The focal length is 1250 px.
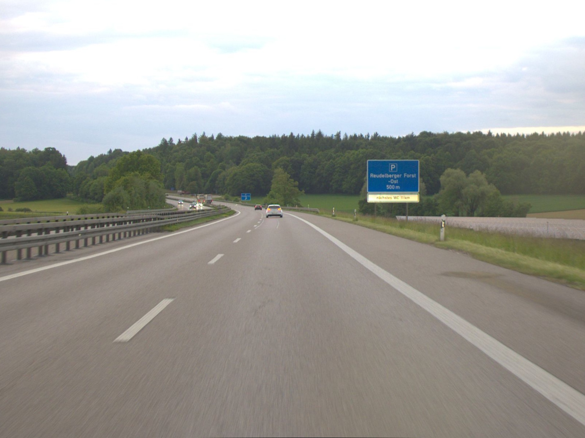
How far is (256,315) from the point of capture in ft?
54.9

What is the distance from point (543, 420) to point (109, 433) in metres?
3.02

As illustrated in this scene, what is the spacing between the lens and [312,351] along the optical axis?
12.6 metres

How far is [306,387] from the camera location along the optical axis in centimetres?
1021

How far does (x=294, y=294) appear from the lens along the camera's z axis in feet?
66.6

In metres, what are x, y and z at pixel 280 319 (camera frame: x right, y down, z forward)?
(-0.15, 1.29, 16.13)

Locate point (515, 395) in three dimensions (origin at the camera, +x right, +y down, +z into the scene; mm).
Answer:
(1752, 1382, 9848)

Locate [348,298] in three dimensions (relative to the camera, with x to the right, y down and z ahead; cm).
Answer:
(86, 122, 1926)

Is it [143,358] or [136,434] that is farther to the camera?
[143,358]

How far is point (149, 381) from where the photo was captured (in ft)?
34.7

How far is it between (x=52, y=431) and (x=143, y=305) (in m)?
10.1

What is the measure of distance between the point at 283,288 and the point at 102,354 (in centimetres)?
980

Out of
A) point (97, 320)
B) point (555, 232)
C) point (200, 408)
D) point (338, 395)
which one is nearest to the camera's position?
point (200, 408)

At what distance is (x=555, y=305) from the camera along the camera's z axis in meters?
18.1

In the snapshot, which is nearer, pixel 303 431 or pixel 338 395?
pixel 303 431

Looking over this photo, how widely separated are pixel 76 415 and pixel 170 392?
1.19 m

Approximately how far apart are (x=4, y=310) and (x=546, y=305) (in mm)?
7755

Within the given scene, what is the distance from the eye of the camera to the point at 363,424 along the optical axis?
8.54 metres

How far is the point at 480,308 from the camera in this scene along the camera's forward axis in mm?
17624

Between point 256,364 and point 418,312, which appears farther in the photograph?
point 418,312

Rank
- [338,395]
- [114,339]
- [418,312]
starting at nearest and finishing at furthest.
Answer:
[338,395] → [114,339] → [418,312]

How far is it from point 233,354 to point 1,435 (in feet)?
15.4

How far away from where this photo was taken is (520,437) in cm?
816
